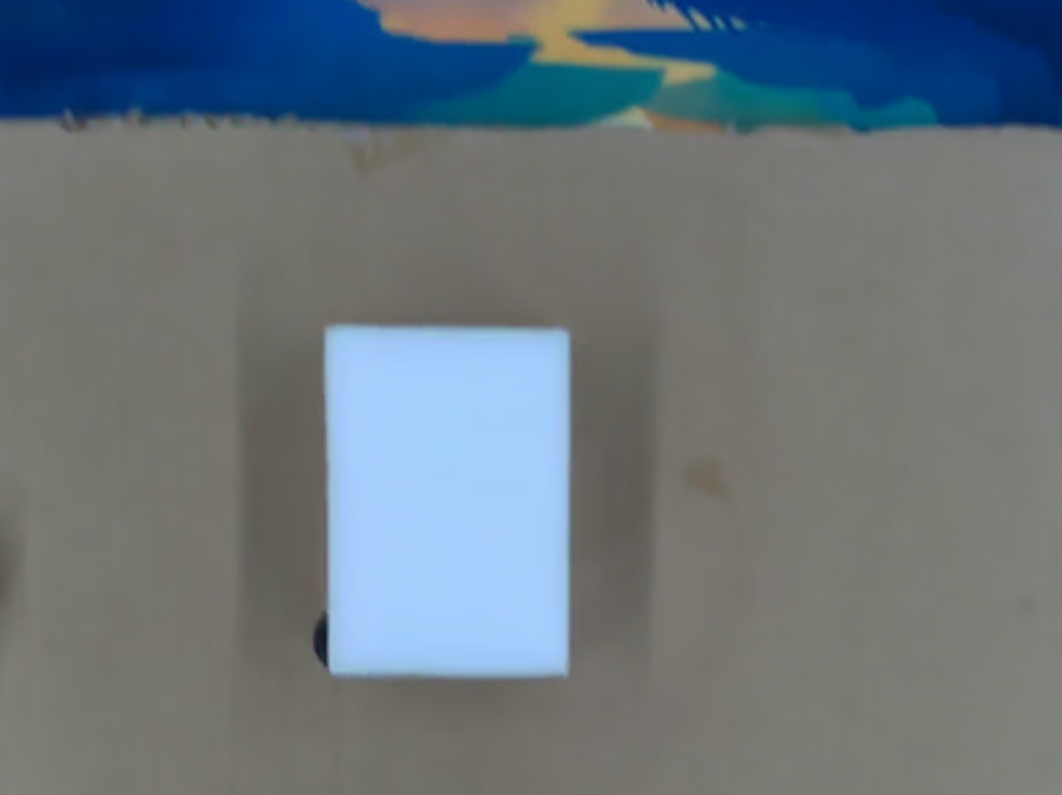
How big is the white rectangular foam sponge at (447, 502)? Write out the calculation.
Physical span ≈ 9.9 cm
Edges: (447, 328), (447, 676)
Apparent span = 676 − 328 = 348 px
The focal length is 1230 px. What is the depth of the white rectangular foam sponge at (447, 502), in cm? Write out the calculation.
Depth = focal length × physical span / apparent span = 1230 × 9.9 / 348 = 35.0 cm
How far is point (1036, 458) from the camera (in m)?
0.389
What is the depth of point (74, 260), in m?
0.370
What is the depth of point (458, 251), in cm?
37.5
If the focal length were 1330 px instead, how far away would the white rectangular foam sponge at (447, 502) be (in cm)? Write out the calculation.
Depth = focal length × physical span / apparent span = 1330 × 9.9 / 348 = 37.8 cm
